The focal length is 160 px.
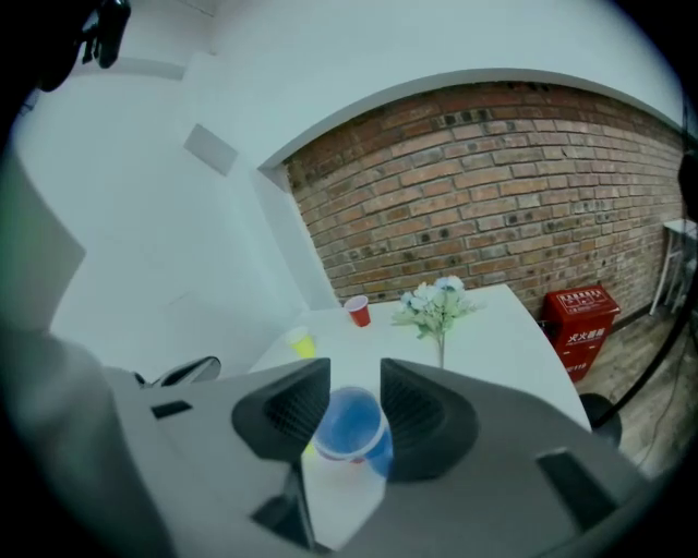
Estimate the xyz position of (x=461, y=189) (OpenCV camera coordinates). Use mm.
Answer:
(385, -328, 504)

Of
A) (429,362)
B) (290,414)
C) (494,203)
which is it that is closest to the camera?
(290,414)

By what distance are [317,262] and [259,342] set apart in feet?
1.529

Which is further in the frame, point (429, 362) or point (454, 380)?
point (429, 362)

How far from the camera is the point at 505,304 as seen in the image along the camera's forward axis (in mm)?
344

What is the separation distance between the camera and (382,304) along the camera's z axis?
56.7 cm

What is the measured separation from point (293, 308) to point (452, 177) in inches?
34.07

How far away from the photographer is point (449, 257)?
623 millimetres

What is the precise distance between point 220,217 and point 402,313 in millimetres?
766

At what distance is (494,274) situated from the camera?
582 mm

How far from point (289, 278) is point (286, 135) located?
1.839ft

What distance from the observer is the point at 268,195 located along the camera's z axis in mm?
603

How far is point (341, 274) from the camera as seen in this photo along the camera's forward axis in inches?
32.21

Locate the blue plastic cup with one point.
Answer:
(349, 428)

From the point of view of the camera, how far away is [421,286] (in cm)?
39.0

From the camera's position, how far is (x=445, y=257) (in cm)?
62.9

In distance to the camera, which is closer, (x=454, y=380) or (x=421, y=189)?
(x=454, y=380)

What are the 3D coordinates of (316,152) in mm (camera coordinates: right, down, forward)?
(-175, -541, 594)
